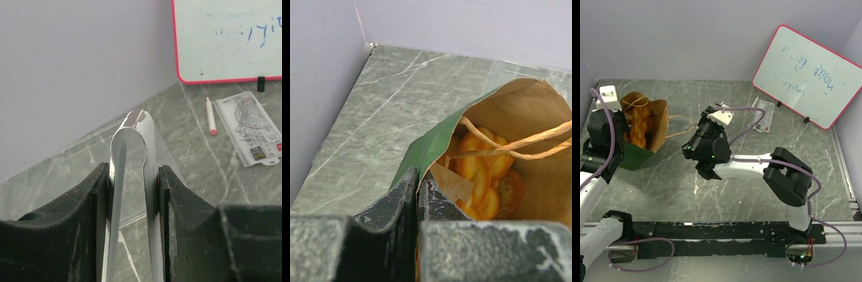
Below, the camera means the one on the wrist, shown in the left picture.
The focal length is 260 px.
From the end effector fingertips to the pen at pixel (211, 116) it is 0.40 metres.
